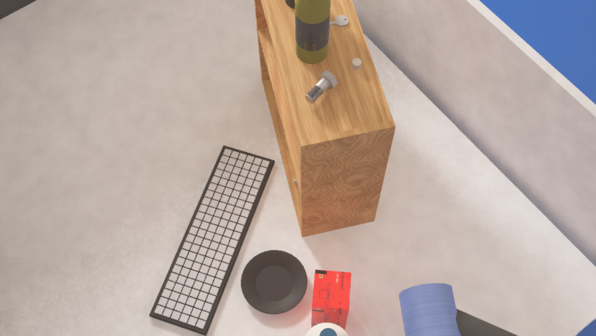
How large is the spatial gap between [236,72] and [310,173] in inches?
22.55

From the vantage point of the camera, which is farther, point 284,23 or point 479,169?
point 479,169

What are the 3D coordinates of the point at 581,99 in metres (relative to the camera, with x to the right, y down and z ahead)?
(0.529, -0.128, 1.319)

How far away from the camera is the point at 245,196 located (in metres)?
1.61

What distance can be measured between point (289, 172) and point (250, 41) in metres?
0.40

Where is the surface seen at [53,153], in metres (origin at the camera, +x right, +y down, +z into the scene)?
(-0.586, -0.034, 1.689)

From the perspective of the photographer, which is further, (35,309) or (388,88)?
(388,88)

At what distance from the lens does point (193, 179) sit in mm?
1655

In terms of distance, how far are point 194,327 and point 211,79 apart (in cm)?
63.3

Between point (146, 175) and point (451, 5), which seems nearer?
point (451, 5)

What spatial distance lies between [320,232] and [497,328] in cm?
58.6

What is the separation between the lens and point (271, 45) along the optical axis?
1.56 meters

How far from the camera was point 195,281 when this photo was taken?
152.7 cm

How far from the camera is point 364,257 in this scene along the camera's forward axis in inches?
61.60

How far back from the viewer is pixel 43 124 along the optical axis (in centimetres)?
172.7

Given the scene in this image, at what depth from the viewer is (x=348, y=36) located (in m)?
1.31

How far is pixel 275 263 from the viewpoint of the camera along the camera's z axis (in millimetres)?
1553
